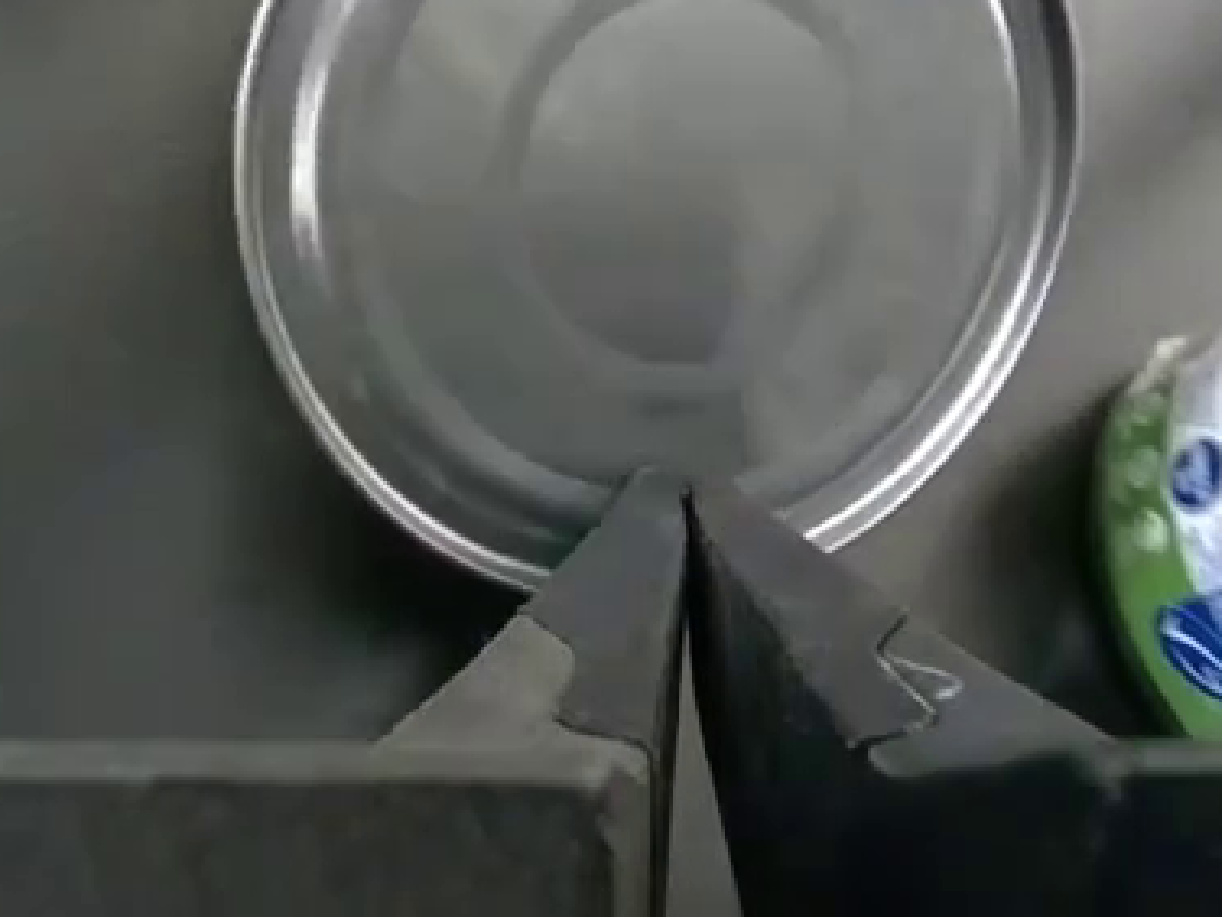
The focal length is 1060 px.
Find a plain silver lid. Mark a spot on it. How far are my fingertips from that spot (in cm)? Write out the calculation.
Where the fingertips would meet: pixel (681, 526), depth ≈ 11.0 cm
Plain silver lid: pixel (658, 108), depth ≈ 11.1 cm
Ahead = object depth - fingertip depth = 11.1 - 11.0 = 0.1 cm
Right of the fingertips ≈ -0.2 cm
Down from the fingertips ≈ -4.4 cm
Distance = √(ahead² + right² + down²) = √(0.1² + (-0.2)² + (-4.4)²) = 4.4 cm
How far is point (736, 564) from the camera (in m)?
0.083
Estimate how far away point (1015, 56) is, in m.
0.113
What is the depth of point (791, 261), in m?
0.114
